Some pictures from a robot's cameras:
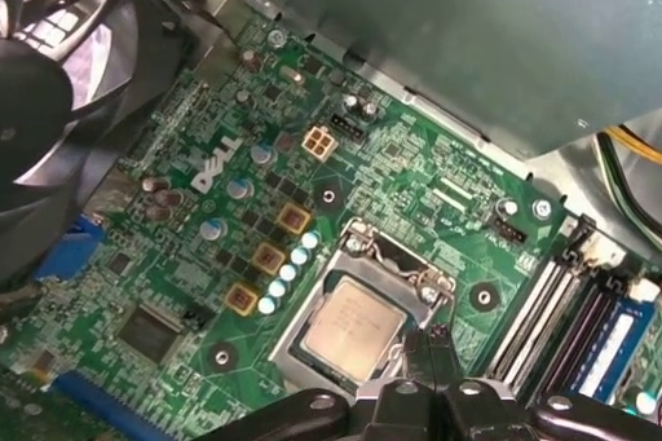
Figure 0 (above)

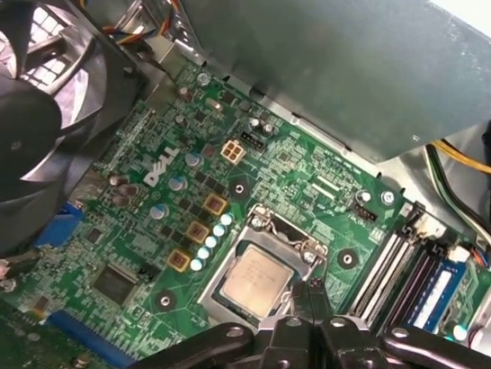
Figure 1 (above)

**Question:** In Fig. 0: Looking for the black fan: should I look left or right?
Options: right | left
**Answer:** left

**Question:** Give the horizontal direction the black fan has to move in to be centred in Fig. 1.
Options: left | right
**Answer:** right

